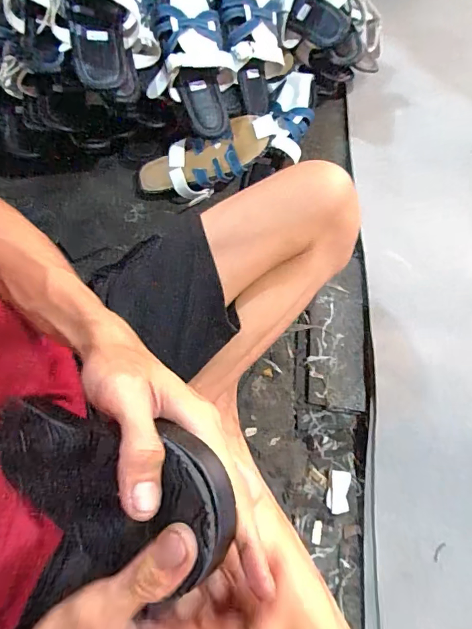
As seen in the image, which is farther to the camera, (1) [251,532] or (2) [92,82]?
(2) [92,82]

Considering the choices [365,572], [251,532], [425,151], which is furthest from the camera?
[425,151]

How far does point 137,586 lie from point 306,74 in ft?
2.416

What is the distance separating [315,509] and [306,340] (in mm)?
238

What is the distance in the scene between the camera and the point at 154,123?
0.665m

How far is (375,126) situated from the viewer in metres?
0.731

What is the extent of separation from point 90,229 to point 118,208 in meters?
0.059

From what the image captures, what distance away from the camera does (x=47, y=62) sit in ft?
1.830

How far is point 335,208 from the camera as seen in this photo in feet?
1.465

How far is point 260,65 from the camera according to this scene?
63.5cm

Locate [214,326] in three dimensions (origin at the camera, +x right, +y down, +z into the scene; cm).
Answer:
(-2.1, 0.8, 47.6)

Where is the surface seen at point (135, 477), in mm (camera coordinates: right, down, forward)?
(-51, 82, 224)

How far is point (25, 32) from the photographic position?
54.9cm

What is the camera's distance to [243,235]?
458mm

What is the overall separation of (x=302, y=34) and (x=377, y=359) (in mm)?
537

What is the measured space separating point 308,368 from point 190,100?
43.7cm

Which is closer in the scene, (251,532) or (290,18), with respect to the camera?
(251,532)

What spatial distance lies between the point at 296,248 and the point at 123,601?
346 mm

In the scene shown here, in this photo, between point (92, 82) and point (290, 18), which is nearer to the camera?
point (92, 82)

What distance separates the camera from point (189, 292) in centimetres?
48.9

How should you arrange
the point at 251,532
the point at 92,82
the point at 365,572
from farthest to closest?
the point at 365,572 → the point at 92,82 → the point at 251,532

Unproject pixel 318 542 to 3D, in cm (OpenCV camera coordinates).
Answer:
(11.9, 30.9, 59.9)

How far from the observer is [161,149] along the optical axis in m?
0.715
